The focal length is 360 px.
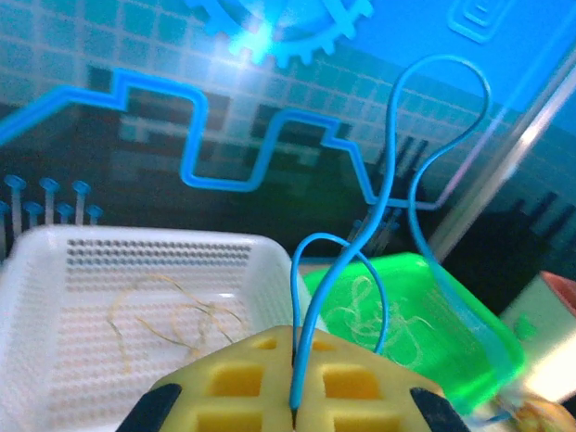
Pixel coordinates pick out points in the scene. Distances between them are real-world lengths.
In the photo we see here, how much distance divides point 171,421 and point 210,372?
0.01 m

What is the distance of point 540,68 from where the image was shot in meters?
0.68

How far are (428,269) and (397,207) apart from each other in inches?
5.93

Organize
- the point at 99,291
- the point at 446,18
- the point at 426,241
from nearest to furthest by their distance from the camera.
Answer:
1. the point at 99,291
2. the point at 446,18
3. the point at 426,241

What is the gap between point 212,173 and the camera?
0.56 metres

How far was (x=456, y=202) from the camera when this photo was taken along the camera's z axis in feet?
2.82

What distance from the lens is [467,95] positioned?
2.158 ft

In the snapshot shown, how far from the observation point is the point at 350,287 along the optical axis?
627 mm

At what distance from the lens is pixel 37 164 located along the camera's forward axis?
0.45 metres

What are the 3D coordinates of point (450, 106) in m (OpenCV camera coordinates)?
(0.300, -0.203, 0.661)

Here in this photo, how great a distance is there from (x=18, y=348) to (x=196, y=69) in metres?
0.36

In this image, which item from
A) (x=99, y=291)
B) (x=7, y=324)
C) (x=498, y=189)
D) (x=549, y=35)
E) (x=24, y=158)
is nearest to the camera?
(x=7, y=324)

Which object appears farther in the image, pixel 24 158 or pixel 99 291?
pixel 99 291

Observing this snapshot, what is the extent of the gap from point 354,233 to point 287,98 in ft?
1.20

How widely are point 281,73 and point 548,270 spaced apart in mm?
656

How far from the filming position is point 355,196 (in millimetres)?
716

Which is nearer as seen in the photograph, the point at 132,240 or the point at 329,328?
the point at 132,240

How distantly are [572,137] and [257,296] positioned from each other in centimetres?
67.3

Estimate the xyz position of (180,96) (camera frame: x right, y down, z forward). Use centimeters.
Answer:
(-14.0, -15.6, 47.0)

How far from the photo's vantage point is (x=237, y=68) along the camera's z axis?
0.47 meters

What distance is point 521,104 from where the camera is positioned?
0.73 meters

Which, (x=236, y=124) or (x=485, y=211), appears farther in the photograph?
(x=485, y=211)

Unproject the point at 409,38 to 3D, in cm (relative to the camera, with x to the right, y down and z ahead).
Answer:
(18.5, -27.0, 54.4)
